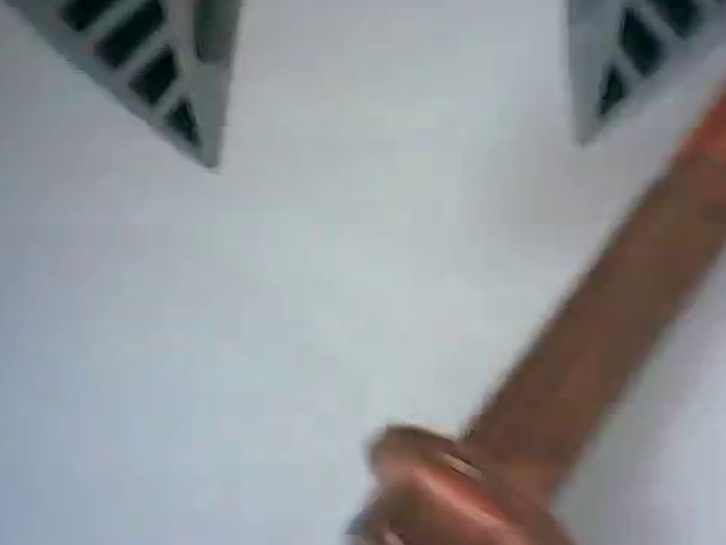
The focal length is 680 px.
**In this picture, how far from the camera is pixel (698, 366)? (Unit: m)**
0.217 meters, roughly.

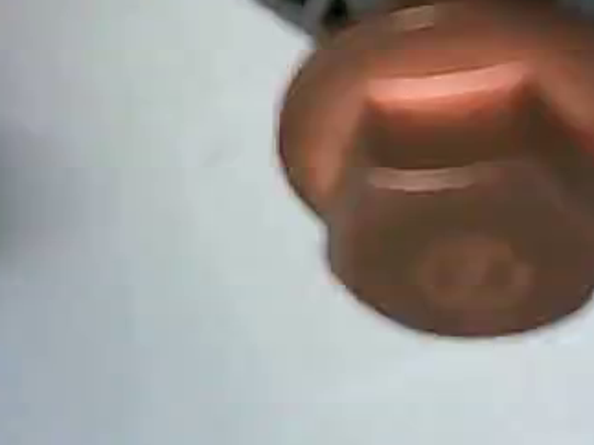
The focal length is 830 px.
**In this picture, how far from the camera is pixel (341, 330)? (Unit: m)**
0.287 meters, roughly.

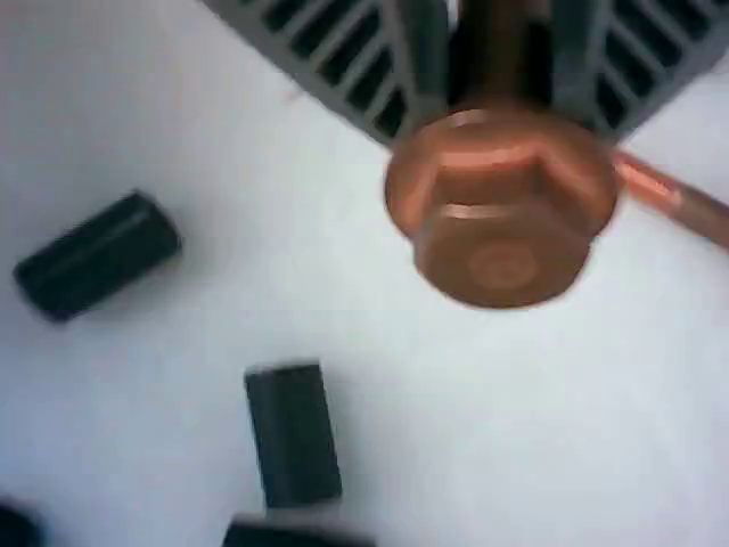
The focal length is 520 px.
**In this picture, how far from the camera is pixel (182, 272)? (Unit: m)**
0.270 meters, roughly.

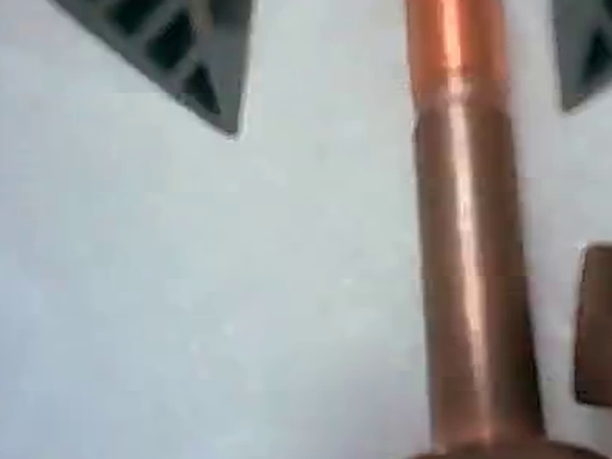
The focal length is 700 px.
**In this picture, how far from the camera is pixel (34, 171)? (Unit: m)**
0.144 meters, roughly.

